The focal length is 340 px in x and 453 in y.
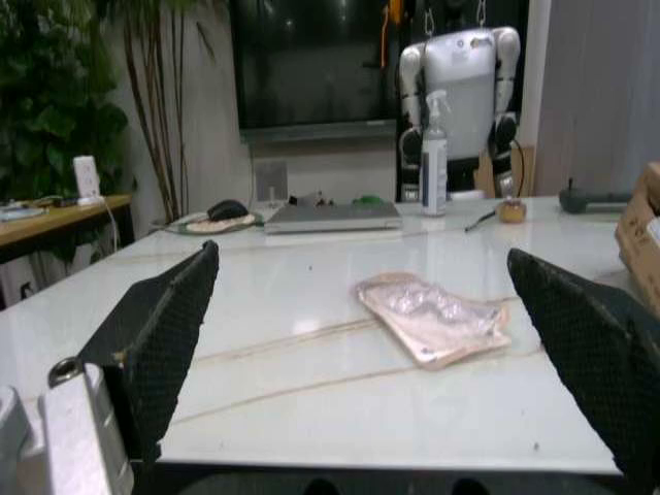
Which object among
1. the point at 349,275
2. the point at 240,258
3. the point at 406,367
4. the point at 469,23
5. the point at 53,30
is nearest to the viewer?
the point at 406,367

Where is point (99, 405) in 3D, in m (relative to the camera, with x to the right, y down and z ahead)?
(-0.045, 0.023, 0.065)

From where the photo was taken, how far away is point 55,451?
0.056m

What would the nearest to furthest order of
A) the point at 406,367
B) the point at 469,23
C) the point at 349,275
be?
1. the point at 406,367
2. the point at 349,275
3. the point at 469,23

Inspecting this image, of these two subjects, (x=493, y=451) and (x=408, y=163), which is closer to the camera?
(x=493, y=451)

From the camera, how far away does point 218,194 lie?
8.709 feet

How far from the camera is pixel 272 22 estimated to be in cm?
226.7

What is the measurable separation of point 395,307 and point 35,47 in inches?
109.13

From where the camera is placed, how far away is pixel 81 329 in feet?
1.405

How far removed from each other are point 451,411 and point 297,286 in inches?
10.96

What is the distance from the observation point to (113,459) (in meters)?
0.062

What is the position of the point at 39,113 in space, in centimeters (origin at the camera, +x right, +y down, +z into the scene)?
(-183.2, -64.3, 210.1)

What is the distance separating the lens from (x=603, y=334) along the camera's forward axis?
8.0cm

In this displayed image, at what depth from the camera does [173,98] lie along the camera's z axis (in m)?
2.504

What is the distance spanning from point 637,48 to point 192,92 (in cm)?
262.8

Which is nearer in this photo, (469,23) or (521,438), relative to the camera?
(521,438)

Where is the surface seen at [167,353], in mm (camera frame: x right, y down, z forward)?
(-40, 20, 83)

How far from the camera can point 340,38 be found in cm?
225.6

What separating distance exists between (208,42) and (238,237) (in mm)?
2131

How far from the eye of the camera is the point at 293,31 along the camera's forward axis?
2.269 meters

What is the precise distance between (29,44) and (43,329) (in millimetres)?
2519

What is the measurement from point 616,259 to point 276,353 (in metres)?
0.526

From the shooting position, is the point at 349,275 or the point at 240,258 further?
the point at 240,258
